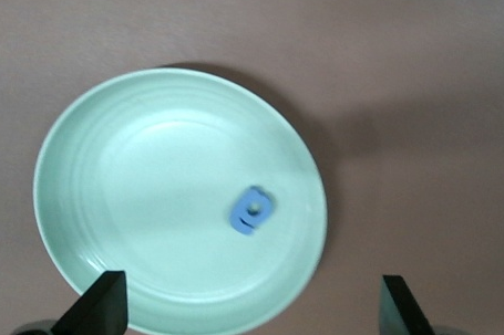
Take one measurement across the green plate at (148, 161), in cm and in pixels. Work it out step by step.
Real size ~ 19.9 cm
Edges: (57, 120), (305, 285)
Size in pixels = sqrt((305 - 57)**2 + (285 - 120)**2) = 298 px
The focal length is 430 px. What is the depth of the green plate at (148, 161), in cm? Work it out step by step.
Depth = focal length * real size / size in pixels = 430 * 19.9 / 298 = 28.7 cm
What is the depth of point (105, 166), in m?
0.31
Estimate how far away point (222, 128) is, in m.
0.29
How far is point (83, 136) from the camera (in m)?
0.29
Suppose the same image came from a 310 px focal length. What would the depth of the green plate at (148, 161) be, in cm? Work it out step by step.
Depth = focal length * real size / size in pixels = 310 * 19.9 / 298 = 20.7 cm
